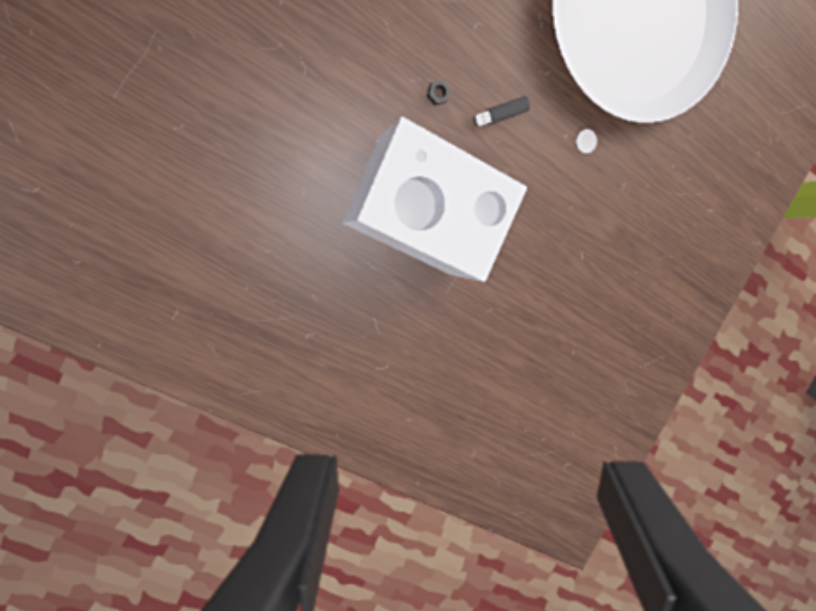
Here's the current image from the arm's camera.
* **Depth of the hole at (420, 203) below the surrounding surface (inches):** 0.9 inches
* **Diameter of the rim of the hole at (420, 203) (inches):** 1.5 inches
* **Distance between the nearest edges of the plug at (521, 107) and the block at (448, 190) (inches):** 1.7 inches
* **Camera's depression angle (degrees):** 73°
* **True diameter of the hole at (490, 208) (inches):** 1.0 inches
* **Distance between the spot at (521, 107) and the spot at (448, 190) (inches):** 5.0 inches
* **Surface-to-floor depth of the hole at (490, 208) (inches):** 0.5 inches
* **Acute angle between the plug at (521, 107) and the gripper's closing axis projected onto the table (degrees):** 21°
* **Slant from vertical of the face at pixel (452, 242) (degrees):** 90°
